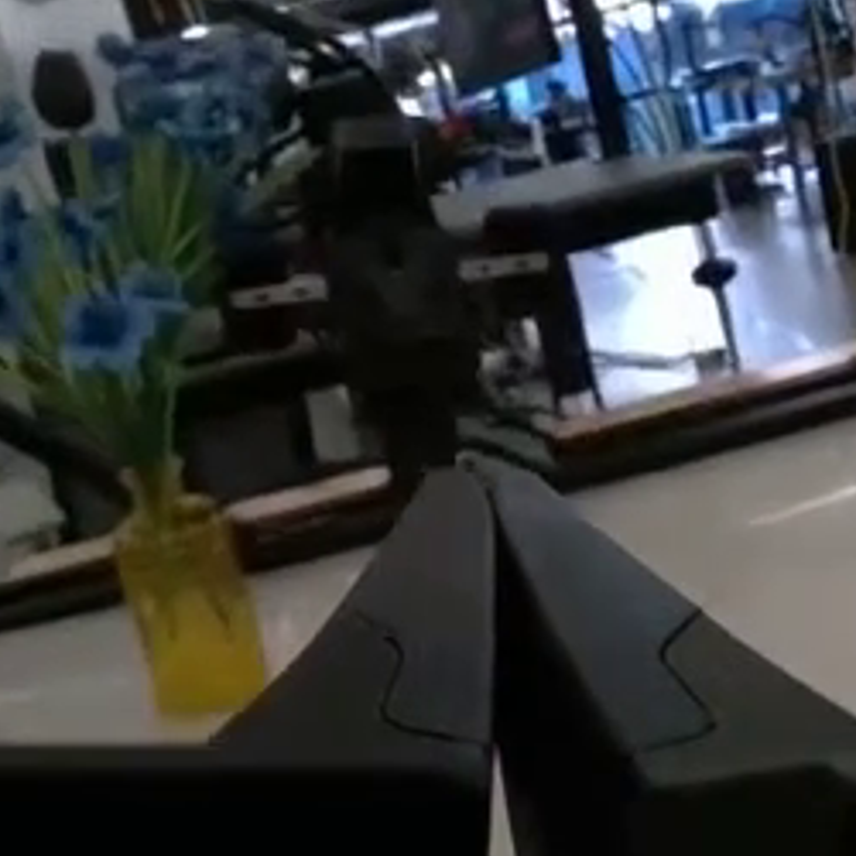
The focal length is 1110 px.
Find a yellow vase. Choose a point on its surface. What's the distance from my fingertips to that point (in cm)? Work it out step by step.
Where the fingertips would meet: pixel (491, 516), depth ~ 10.9 cm
Yellow vase: pixel (186, 604), depth ~ 57.0 cm
Ahead = object depth - fingertip depth = 57.0 - 10.9 = 46.1 cm
Right of the fingertips ~ -11.2 cm
Down from the fingertips ~ 12.4 cm
Distance = sqrt(ahead**2 + right**2 + down**2) = sqrt(46.1**2 + (-11.2)**2 + 12.4**2) = 49.0 cm
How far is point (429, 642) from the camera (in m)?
0.070
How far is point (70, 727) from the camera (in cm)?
59.5
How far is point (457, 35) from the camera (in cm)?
149.8
